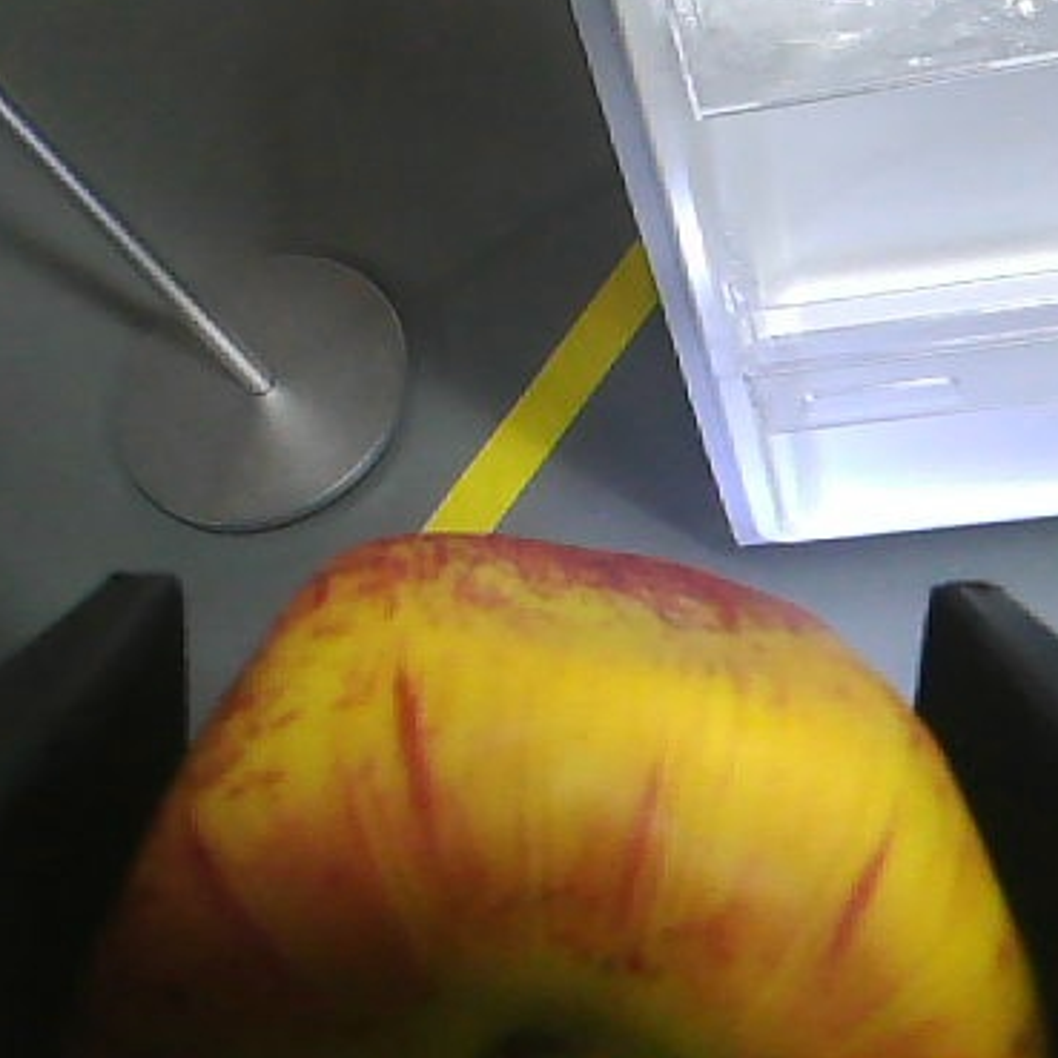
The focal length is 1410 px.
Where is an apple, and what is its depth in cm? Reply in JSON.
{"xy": [523, 795], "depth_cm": 8.5}
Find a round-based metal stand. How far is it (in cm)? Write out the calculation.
Location: (225, 457)
Edge pixels: (136, 479), (398, 319)
Size in the image = √((398 - 136)² + (479 - 319)²) = 307 px
Physical size ≈ 26.9 cm
Depth = focal length × physical size / size in the image = 1410 × 26.9 / 307 = 123.5 cm
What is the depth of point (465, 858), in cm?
8.4
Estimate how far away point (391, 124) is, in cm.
143.1
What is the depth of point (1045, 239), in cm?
71.3
